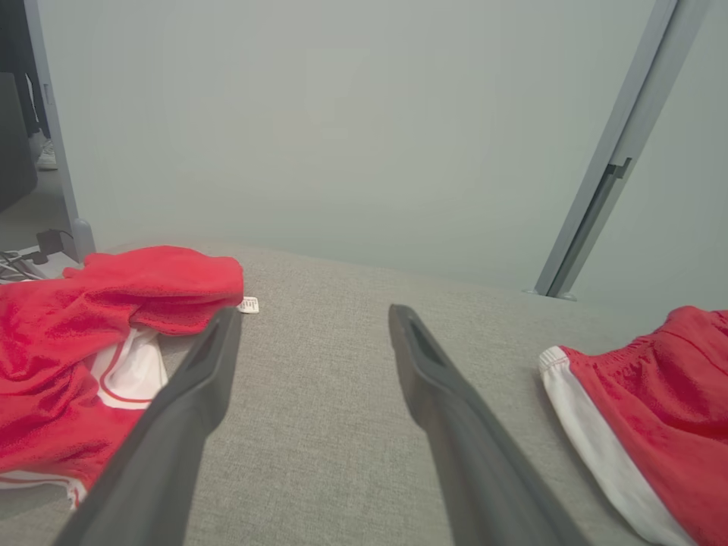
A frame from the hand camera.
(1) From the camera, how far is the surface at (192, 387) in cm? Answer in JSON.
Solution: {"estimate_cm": 7.1}
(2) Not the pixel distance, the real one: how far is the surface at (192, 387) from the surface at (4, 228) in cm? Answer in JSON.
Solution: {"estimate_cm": 166.5}
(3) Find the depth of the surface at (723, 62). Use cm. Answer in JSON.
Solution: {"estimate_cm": 57.8}
